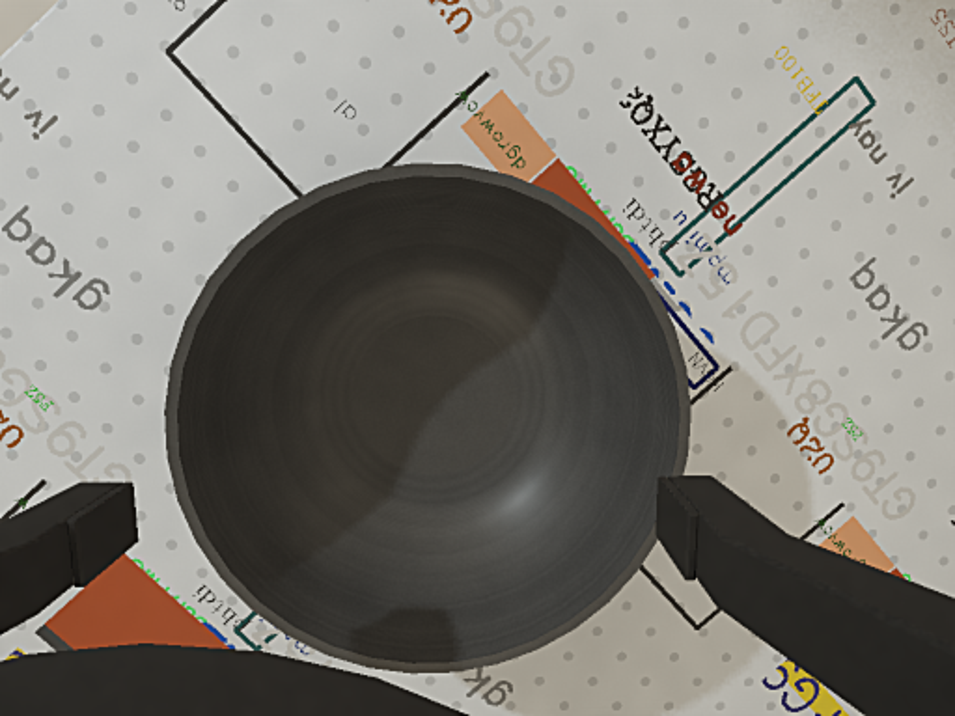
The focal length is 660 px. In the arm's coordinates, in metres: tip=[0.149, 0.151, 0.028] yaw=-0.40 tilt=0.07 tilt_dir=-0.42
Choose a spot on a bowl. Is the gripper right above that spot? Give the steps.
Bowl: pixel (426, 418)
Spot straight below the gripper: (408, 411)
Gap right in the picture ≈ 0.007 m
Gap up in the picture ≈ -0.003 m
Picture right, in the arm's axes = (cos(yaw), sin(yaw)) = (cos(-0.40), sin(-0.40)) = (0.921, -0.389)
Picture up, in the arm's axes = (-sin(yaw), cos(yaw)) = (0.389, 0.921)
Move = gap right × picture right + gap up × picture up = 0.007 × (0.921, -0.389) + (-0.003) × (0.389, 0.921) = (0.005, -0.005) m
Goal = tip + move = (0.149, 0.151) + (0.005, -0.005) = (0.154, 0.146) m
Length of the move = √(0.005² + (-0.005)²) = 0.007 m
Lined up (within 0.02 m)? 0.007 < 0.02, so yes
